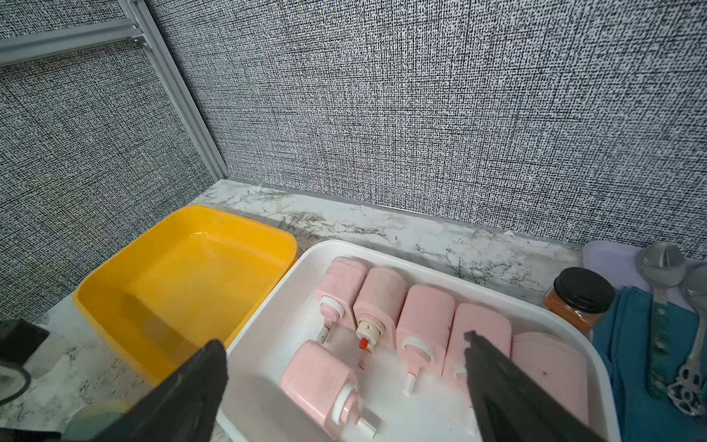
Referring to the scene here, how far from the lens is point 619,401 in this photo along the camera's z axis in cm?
24.2

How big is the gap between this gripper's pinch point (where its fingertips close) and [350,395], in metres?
0.188

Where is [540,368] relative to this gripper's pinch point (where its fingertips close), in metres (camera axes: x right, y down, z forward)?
(0.171, 0.075, 0.121)

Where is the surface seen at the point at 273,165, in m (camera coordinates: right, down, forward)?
(-0.211, -0.135, 0.735)

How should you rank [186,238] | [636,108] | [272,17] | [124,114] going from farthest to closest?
[124,114], [186,238], [272,17], [636,108]

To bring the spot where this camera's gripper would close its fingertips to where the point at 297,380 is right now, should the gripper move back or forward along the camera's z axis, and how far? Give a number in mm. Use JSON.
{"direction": "forward", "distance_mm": 159}

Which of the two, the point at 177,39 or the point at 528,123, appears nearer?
the point at 528,123

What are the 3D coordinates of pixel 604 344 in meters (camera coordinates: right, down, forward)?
(0.311, 0.144, 0.295)

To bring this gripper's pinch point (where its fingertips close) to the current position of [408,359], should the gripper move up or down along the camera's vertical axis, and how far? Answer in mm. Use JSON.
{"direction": "down", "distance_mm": 105}

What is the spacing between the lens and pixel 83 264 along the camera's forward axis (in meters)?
0.619

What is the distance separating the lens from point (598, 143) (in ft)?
1.161

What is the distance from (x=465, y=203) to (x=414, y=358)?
0.325 metres

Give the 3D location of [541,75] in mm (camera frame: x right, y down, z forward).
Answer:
(274, -180, 343)

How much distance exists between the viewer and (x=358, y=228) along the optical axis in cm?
53.3

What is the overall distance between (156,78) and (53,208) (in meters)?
0.384

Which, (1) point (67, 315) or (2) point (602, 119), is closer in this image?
(2) point (602, 119)

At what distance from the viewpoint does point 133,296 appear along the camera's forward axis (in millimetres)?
493

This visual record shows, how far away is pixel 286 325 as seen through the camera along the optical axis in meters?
0.369

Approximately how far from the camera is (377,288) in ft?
1.006

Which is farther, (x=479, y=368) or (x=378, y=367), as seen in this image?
(x=378, y=367)

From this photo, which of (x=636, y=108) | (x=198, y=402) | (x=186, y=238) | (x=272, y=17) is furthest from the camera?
(x=186, y=238)

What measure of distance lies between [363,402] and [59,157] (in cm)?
78.0

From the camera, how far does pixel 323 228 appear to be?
0.554 metres

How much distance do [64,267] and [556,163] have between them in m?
1.044

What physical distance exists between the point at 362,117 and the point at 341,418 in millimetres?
464

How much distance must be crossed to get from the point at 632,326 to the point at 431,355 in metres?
0.262

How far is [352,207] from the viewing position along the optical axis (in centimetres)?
59.1
